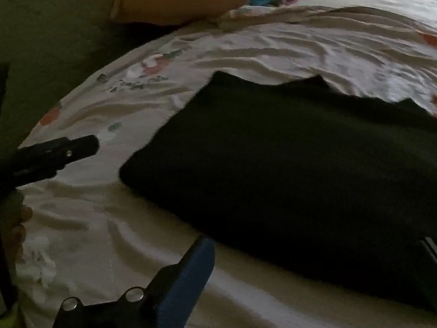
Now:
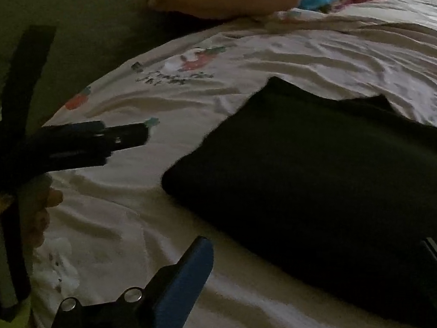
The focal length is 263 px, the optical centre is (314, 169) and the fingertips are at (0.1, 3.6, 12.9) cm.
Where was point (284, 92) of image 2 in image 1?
[226, 83]
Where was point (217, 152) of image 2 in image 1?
[165, 144]
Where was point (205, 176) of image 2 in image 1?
[156, 167]
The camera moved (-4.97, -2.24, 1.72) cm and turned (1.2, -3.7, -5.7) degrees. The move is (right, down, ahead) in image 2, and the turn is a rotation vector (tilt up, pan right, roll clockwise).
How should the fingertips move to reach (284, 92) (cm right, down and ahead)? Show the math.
Match in image 1: (226, 83)
Lens distortion: too large to triangulate
Estimated depth ≈ 34.2 cm
Right of the camera ≈ -4.1 cm
Down from the camera ≈ -10.3 cm
Offset = (right, down, depth) - fingertips = (-4.1, -10.3, 34.2) - (0.1, 3.6, 12.9) = (-4.2, -13.9, 21.3) cm
If I closed now, would that point be between the fingertips? no
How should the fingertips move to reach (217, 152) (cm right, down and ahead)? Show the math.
Match in image 1: (165, 144)
Lens distortion: too large to triangulate
Estimated depth ≈ 26.7 cm
Right of the camera ≈ -10.4 cm
Down from the camera ≈ -1.7 cm
Offset = (right, down, depth) - fingertips = (-10.4, -1.7, 26.7) - (0.1, 3.6, 12.9) = (-10.5, -5.3, 13.8) cm
If I closed now, would that point be between the fingertips? no
